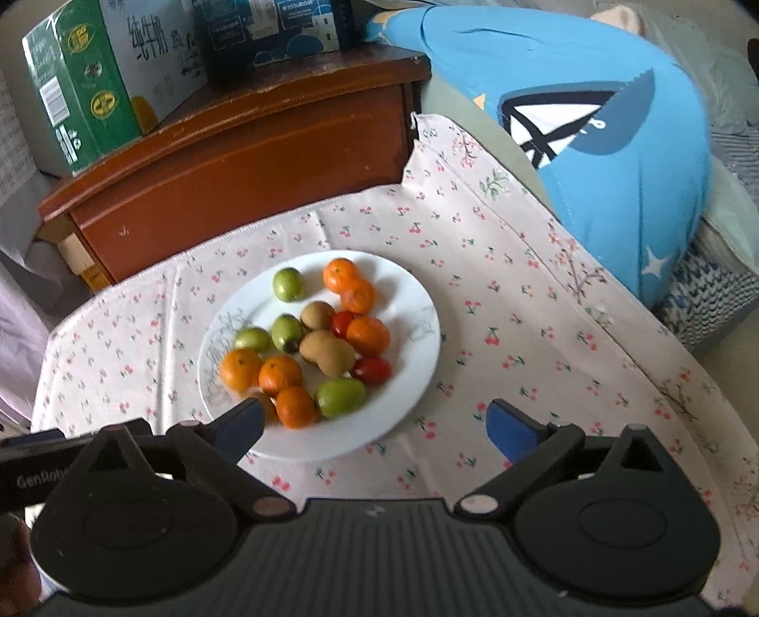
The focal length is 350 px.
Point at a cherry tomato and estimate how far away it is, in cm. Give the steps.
Location: (373, 371)
Edge pixels: (350, 371), (392, 371)
Size in the image = 392 − 350 = 42 px
Real size ≈ 3.0 cm
Depth = focal length × real size ÷ size in the image = 350 × 3.0 ÷ 42 = 25.0 cm
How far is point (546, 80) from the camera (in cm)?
17.3
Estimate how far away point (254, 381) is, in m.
0.260
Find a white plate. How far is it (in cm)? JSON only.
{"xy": [404, 307], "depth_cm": 29.6}
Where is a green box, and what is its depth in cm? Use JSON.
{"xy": [119, 86], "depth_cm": 22.3}
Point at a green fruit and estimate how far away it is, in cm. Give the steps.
Location: (338, 397)
Edge pixels: (316, 402), (366, 390)
Size in the image = √((366 − 316)² + (402 − 390)²) = 51 px
Real size ≈ 3.5 cm
Depth = focal length × real size ÷ size in the image = 350 × 3.5 ÷ 51 = 24.0 cm
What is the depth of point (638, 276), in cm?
17.5
